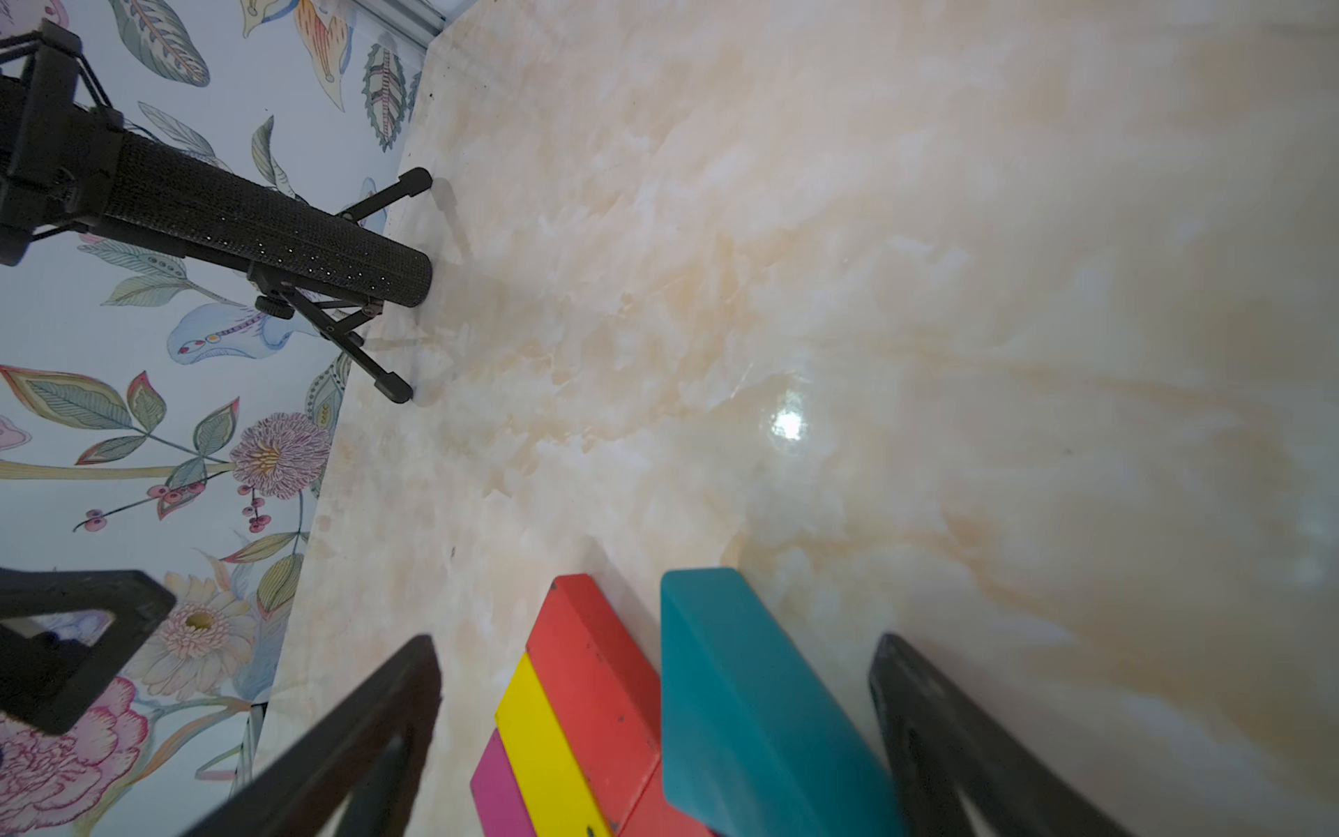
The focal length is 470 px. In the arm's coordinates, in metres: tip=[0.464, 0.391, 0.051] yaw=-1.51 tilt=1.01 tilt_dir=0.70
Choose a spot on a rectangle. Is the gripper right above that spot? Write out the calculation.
Rectangle: at (555, 792)
Spot straight below the gripper: (671, 664)
Error right in the image ≈ -0.062 m
Error up in the image ≈ -0.043 m
Image right, in the arm's axes = (cos(yaw), sin(yaw)) = (cos(-1.51), sin(-1.51)) = (0.061, -0.998)
Image up, in the arm's axes = (-sin(yaw), cos(yaw)) = (0.998, 0.061)
Move = error right * image right + error up * image up = -0.062 * (0.061, -0.998) + (-0.043) * (0.998, 0.061) = (-0.047, 0.059) m
New position = tip + move = (0.464, 0.391) + (-0.047, 0.059) = (0.417, 0.450) m
Distance to move = sqrt((-0.047)^2 + 0.059^2) = 0.075 m
Lined up (within 0.02 m)? 0.075 >= 0.02, so no
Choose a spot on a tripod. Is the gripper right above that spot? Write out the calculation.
Tripod: at (365, 268)
Spot straight below the gripper: (671, 664)
Error right in the image ≈ -0.246 m
Error up in the image ≈ 0.180 m
Image right, in the arm's axes = (cos(yaw), sin(yaw)) = (cos(-1.51), sin(-1.51)) = (0.061, -0.998)
Image up, in the arm's axes = (-sin(yaw), cos(yaw)) = (0.998, 0.061)
Move = error right * image right + error up * image up = -0.246 * (0.061, -0.998) + 0.180 * (0.998, 0.061) = (0.165, 0.256) m
New position = tip + move = (0.464, 0.391) + (0.165, 0.256) = (0.629, 0.647) m
Distance to move = sqrt(0.165^2 + 0.256^2) = 0.305 m
Lined up (within 0.02 m)? 0.305 >= 0.02, so no
